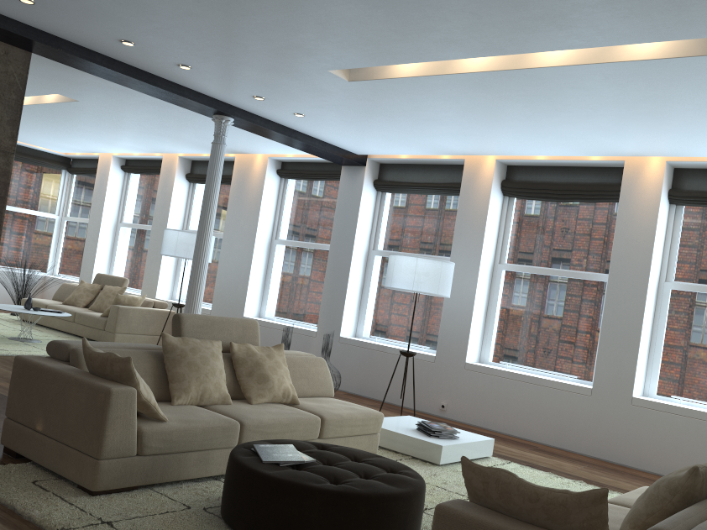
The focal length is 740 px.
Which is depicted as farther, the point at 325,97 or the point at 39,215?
the point at 39,215

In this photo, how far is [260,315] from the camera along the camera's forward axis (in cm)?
1090

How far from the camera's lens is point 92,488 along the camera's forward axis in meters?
3.80

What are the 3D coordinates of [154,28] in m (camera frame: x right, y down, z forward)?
(-1.50, -1.78, 5.55)

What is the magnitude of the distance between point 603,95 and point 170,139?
656cm

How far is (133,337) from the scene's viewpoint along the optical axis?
33.7 ft

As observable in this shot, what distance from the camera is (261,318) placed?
1076 cm

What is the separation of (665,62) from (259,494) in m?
3.59

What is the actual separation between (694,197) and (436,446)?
3725 millimetres

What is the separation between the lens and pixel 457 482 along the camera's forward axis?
5428 mm

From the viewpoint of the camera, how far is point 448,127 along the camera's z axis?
730cm

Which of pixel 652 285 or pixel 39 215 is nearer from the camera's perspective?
pixel 652 285

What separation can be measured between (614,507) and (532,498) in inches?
63.6

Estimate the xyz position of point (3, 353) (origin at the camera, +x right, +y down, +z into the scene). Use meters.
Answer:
(-3.83, 0.97, 8.04)

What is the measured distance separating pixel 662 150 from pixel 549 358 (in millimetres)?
2511

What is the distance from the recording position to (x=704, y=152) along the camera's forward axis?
682 cm

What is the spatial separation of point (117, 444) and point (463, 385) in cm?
518

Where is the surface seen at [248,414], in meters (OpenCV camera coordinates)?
(-0.68, 0.96, 4.78)

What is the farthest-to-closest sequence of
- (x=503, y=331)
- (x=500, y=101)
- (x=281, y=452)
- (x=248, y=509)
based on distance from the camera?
(x=503, y=331) → (x=500, y=101) → (x=281, y=452) → (x=248, y=509)

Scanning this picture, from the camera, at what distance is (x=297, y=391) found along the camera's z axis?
5768mm

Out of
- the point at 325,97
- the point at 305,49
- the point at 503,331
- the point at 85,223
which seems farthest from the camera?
the point at 85,223

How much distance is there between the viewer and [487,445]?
21.2 feet

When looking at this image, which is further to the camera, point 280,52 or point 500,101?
point 500,101
